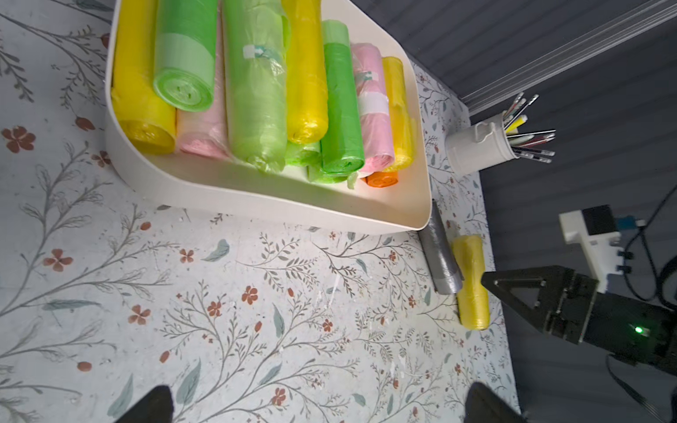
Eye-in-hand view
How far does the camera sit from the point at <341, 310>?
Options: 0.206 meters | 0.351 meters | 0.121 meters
0.351 meters
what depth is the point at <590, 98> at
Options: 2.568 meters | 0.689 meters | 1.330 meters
0.689 meters
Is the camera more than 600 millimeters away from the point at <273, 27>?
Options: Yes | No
No
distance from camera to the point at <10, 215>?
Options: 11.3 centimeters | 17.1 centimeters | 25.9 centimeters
17.1 centimeters
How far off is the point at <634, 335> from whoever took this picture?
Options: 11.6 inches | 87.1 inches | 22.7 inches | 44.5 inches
11.6 inches
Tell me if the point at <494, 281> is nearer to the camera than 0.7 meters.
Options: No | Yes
Yes
